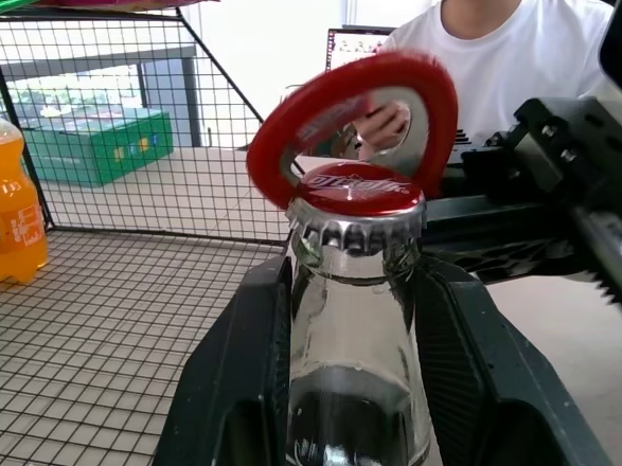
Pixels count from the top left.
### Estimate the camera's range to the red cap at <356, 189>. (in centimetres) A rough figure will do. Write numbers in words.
Eight centimetres

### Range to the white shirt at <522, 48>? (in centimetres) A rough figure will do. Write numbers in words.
Sixty-two centimetres

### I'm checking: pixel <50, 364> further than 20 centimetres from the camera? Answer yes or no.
Yes

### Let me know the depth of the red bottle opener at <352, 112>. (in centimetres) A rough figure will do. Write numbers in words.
Seven centimetres

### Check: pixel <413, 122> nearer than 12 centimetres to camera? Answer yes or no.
Yes

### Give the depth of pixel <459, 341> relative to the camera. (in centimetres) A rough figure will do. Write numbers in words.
Seven centimetres

